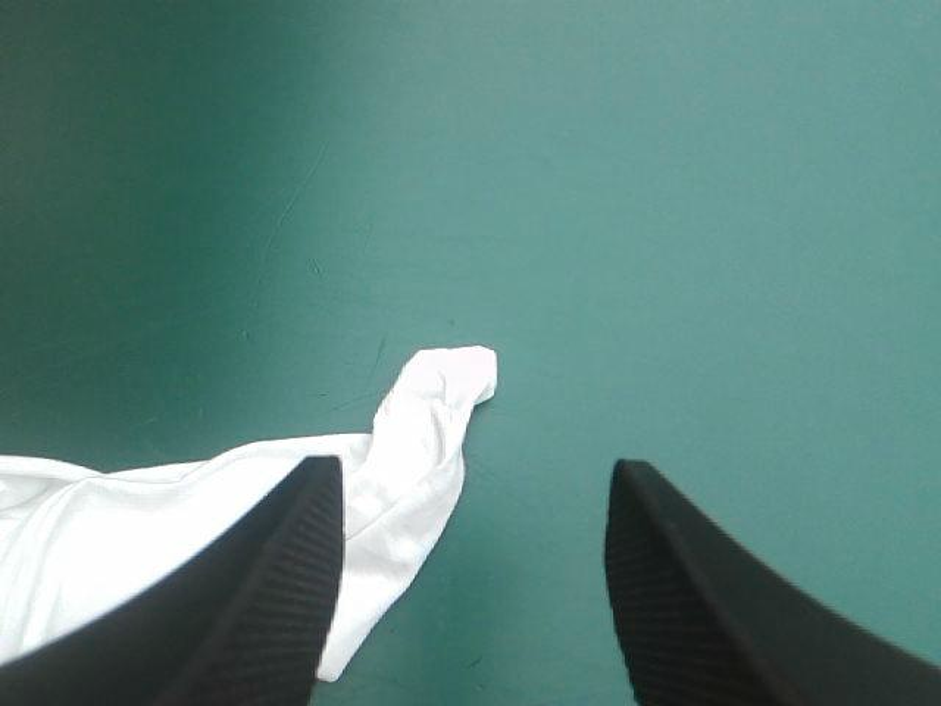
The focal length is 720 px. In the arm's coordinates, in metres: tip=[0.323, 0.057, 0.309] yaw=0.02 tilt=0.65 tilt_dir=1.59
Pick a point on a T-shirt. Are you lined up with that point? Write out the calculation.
T-shirt: pixel (440, 386)
Going straight down, the gripper lands at: (465, 526)
Error right in the image ≈ -0.014 m
Error up in the image ≈ 0.064 m
Image right, in the arm's axes = (cos(yaw), sin(yaw)) = (cos(0.02), sin(0.02)) = (1.000, 0.020)
Image up, in the arm's axes = (-sin(yaw), cos(yaw)) = (-0.020, 1.000)
Move = error right · image right + error up · image up = -0.014 · (1.000, 0.020) + 0.064 · (-0.020, 1.000) = (-0.015, 0.064) m
New position = tip + move = (0.323, 0.057) + (-0.015, 0.064) = (0.308, 0.121) m
Length of the move = √((-0.015)² + 0.064²) = 0.066 m
Lined up (within 0.02 m)? 0.066 ≥ 0.02, so no
